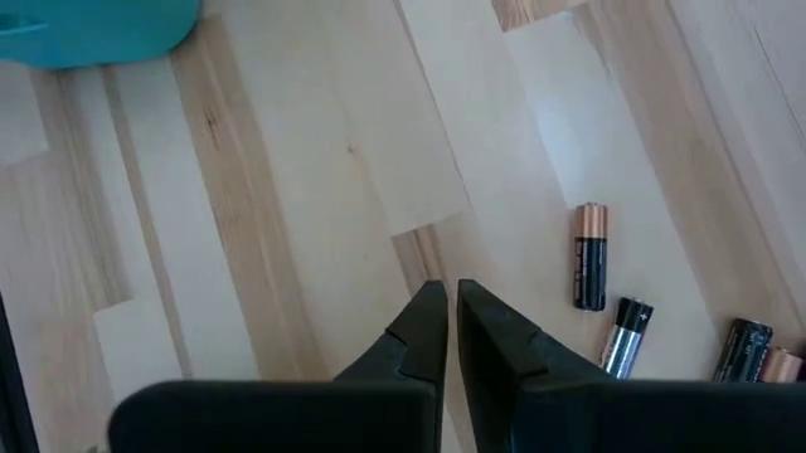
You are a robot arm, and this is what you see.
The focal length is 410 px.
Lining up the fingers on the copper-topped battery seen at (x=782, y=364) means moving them 0.153 m right and 0.061 m down.
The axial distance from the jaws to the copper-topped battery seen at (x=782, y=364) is 0.050 m.
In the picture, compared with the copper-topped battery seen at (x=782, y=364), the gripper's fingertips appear higher.
